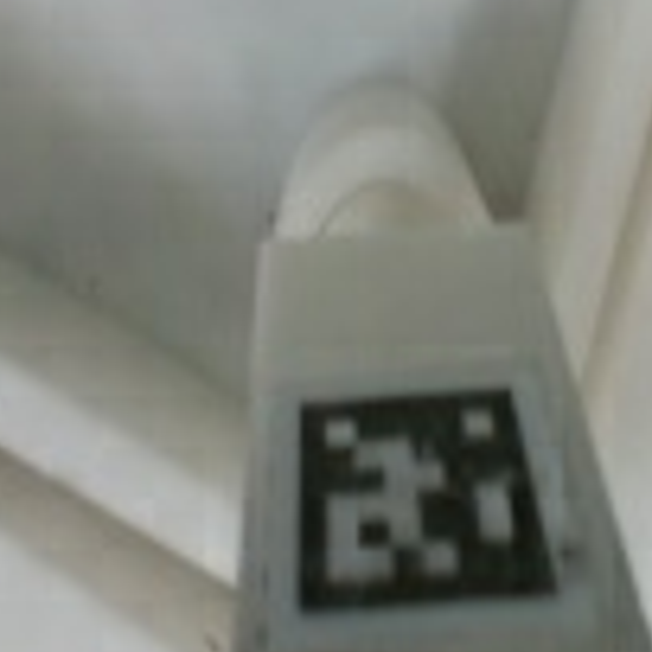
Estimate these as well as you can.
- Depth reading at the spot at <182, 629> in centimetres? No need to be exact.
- 13 cm.
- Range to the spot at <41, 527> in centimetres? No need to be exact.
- 13 cm.
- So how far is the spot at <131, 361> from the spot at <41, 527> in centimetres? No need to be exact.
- 2 cm.
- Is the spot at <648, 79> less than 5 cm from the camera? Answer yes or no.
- No.
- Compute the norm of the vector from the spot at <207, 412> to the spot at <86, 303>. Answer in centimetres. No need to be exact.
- 2 cm.
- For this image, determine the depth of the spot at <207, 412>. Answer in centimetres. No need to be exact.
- 15 cm.
